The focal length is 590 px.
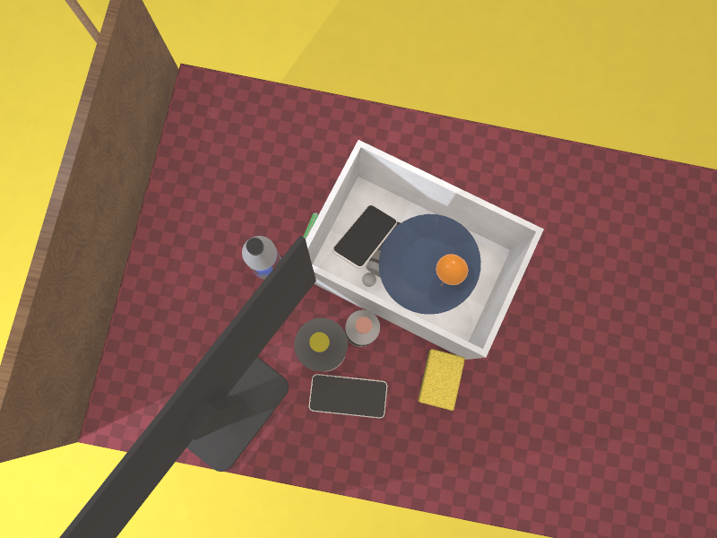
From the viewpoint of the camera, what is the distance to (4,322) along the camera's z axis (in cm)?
185.6

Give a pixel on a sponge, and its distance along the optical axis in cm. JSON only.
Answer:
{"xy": [441, 379], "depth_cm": 117.2}

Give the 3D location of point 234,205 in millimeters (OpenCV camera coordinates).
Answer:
(-262, -133, 1252)

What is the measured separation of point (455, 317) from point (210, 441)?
1.798ft

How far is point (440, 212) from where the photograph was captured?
4.065 feet

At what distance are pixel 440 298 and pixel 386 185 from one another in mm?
266

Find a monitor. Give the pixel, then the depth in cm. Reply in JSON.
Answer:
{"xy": [207, 403], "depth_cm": 91.0}

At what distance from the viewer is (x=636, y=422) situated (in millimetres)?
1200

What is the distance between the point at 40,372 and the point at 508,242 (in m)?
0.900

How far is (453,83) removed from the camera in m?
2.041

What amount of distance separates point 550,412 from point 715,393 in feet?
1.134

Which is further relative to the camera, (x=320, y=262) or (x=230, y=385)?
(x=320, y=262)

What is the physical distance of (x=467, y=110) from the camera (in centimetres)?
202.5

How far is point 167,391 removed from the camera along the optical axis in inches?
46.56

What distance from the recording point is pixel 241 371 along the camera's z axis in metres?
1.049

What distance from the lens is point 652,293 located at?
4.091ft

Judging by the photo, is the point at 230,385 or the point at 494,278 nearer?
the point at 230,385

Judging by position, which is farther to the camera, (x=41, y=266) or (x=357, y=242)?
(x=357, y=242)

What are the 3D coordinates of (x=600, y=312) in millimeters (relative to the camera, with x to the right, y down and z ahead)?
(506, 91, 1237)

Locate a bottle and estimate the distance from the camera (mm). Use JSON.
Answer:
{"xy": [362, 328], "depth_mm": 1061}
